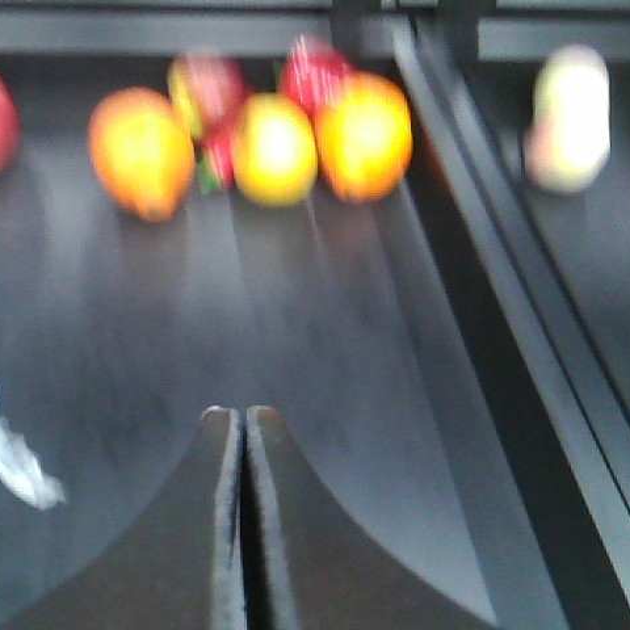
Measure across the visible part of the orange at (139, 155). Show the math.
Physical span ≈ 9.3 cm
Endpoints: (100, 180), (186, 127)
Span in the image = √((186 - 100)² + (180 - 127)²) = 101 px
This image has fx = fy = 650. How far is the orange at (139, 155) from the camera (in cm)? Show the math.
Distance from the camera = focal length · physical span / span in the image = 650 · 9.3 / 101 = 59.9 cm
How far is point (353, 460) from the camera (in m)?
0.476
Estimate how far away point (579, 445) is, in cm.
42.6
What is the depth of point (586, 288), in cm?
58.7
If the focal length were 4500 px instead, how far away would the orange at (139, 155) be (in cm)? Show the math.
Distance from the camera = focal length · physical span / span in the image = 4500 · 9.3 / 101 = 414.4 cm
